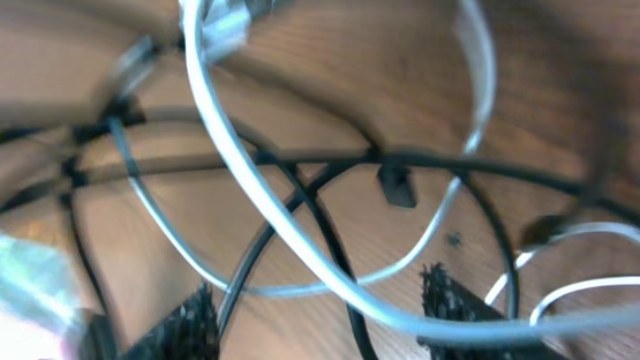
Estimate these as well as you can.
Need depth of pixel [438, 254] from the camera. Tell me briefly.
The depth is 21.9 cm.
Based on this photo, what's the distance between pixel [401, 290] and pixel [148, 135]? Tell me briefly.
Roughly 55.0 cm in a straight line.
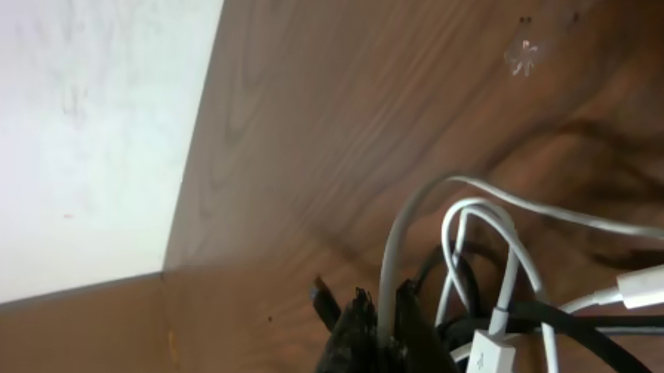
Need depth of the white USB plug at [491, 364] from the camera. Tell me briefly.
The depth is 17.9 cm.
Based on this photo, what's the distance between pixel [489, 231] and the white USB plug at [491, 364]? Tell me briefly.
Roughly 5.3 cm in a straight line.
